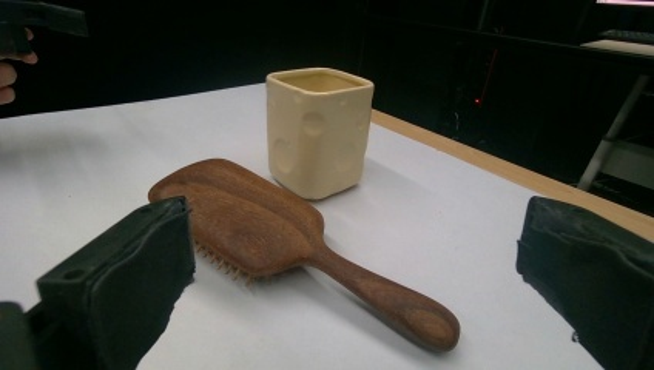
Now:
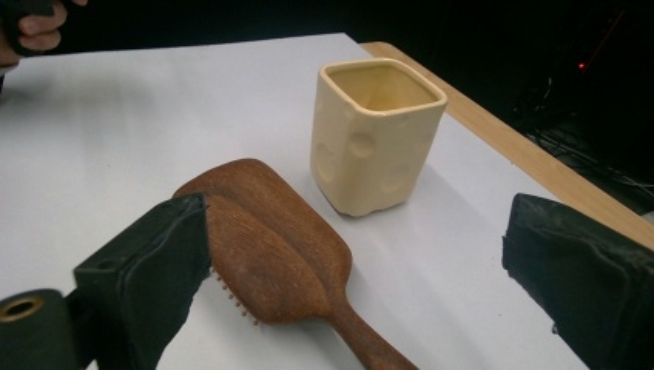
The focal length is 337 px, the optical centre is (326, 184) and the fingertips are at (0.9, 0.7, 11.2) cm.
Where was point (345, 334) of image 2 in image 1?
[330, 269]
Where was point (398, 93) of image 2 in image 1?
[334, 87]
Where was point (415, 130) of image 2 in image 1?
[354, 109]
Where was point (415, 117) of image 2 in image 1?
[352, 98]
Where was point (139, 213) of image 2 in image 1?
[112, 222]
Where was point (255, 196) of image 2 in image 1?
[228, 180]
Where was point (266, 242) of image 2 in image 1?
[245, 210]
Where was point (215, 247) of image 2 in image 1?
[198, 221]
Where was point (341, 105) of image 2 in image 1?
[291, 95]
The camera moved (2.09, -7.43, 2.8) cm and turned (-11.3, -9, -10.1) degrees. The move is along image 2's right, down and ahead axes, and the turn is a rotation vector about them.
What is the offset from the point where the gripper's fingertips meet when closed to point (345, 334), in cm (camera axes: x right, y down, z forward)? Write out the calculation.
Same point in image 1: (330, 269)
Lens distortion: small
With the camera's turn undone = (330, 269) rotated by (11.3, 9, 10.1) degrees = (373, 206)
Disparity in y = 206 − 334 = -128 px
Pixels from centre = 206 − 184 = 22 px
Depth = (focal length × move down − pixels from centre × move ahead) ÷ disparity = (337 × (-7.43) − 22 × 2.8) ÷ (-128) = (-2503.91 − 61.6) ÷ (-128) = -2565.51 ÷ (-128) = 20.0 cm
Right of the camera = (x − centre x) × depth ÷ focal length = (345 − 326) × 20.0 ÷ 337 = 1.1 cm
Down from the camera = (y − centre y) × depth ÷ focal length = (334 − 184) × 20.0 ÷ 337 = 8.9 cm
Offset = (right, down, depth) − fingertips = (1.1, 8.9, 20.0) − (0.9, 0.7, 11.2) = (0.2, 8.2, 8.8) cm
Between the fingers? no
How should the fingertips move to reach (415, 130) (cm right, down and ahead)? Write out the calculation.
Same point in image 1: (354, 109)
Lens distortion: small
With the camera's turn undone = (354, 109) rotated by (11.3, 9, 10.1) degrees = (433, 44)
Disparity in y = 44 − 130 = -86 px
Pixels from centre = 44 − 184 = -140 px
Depth = (focal length × move down − pixels from centre × move ahead) ÷ disparity = (337 × (-7.43) − (-140) × 2.8) ÷ (-86) = (-2503.91 − (-392)) ÷ (-86) = -2111.91 ÷ (-86) = 24.6 cm
Right of the camera = (x − centre x) × depth ÷ focal length = (415 − 326) × 24.6 ÷ 337 = 6.5 cm
Down from the camera = (y − centre y) × depth ÷ focal length = (130 − 184) × 24.6 ÷ 337 = -3.9 cm
Offset = (right, down, depth) − fingertips = (6.5, -3.9, 24.6) − (0.9, 0.7, 11.2) = (5.6, -4.6, 13.4) cm
Between the fingers? no
